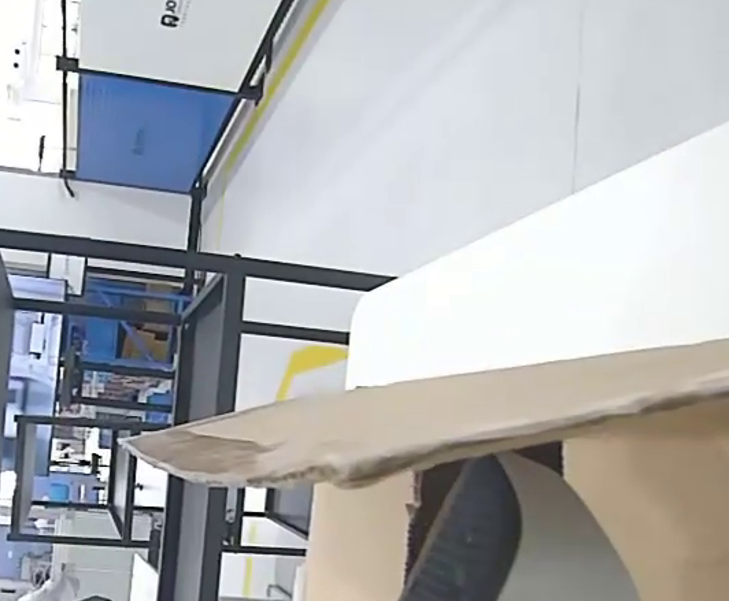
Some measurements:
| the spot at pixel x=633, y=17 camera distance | 1.43 meters |
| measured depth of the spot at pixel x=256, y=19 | 3.35 meters |
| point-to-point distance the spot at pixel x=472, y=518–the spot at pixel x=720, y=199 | 0.34 meters |
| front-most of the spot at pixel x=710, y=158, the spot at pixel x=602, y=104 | the spot at pixel x=710, y=158 |
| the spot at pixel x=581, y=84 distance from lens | 1.51 meters |
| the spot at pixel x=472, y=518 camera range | 0.10 meters |
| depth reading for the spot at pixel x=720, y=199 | 0.39 meters |
